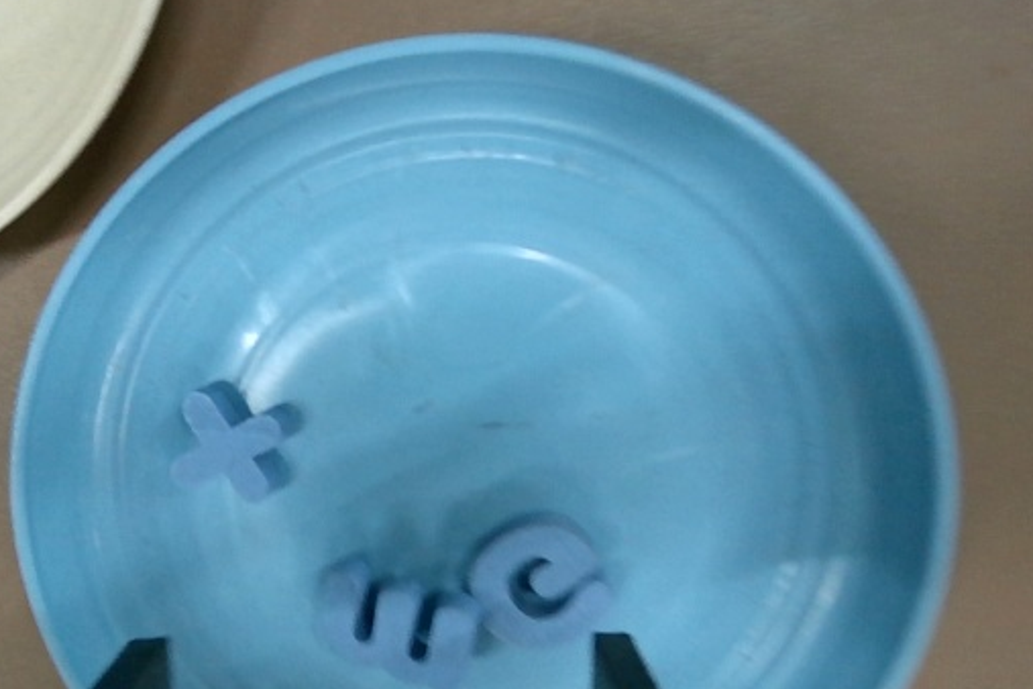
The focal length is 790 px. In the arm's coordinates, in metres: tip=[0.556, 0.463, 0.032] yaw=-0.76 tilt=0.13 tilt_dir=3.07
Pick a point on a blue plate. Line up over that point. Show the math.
Blue plate: pixel (534, 278)
Going straight down, the gripper lands at: (398, 590)
Offset right in the image ~ 0.033 m
Offset up in the image ~ 0.076 m
Image right, in the arm's axes = (cos(yaw), sin(yaw)) = (cos(-0.76), sin(-0.76)) = (0.725, -0.689)
Image up, in the arm's axes = (-sin(yaw), cos(yaw)) = (0.689, 0.725)
Move = offset right * image right + offset up * image up = 0.033 * (0.725, -0.689) + 0.076 * (0.689, 0.725) = (0.076, 0.032) m
New position = tip + move = (0.556, 0.463) + (0.076, 0.032) = (0.632, 0.495) m
Distance to move = sqrt(0.076**2 + 0.032**2) = 0.082 m
Already lined up (within 0.02 m)? 0.082 >= 0.02, so no
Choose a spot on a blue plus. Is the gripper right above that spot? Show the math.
Blue plus: pixel (235, 447)
Going straight down, the gripper lands at: (398, 590)
Offset right in the image ~ -0.037 m
Offset up in the image ~ 0.036 m
Image right, in the arm's axes = (cos(yaw), sin(yaw)) = (cos(-0.76), sin(-0.76)) = (0.725, -0.689)
Image up, in the arm's axes = (-sin(yaw), cos(yaw)) = (0.689, 0.725)
Move = offset right * image right + offset up * image up = -0.037 * (0.725, -0.689) + 0.036 * (0.689, 0.725) = (-0.002, 0.052) m
New position = tip + move = (0.556, 0.463) + (-0.002, 0.052) = (0.554, 0.515) m
Distance to move = sqrt((-0.002)**2 + 0.052**2) = 0.052 m
Lined up (within 0.02 m)? 0.052 >= 0.02, so no
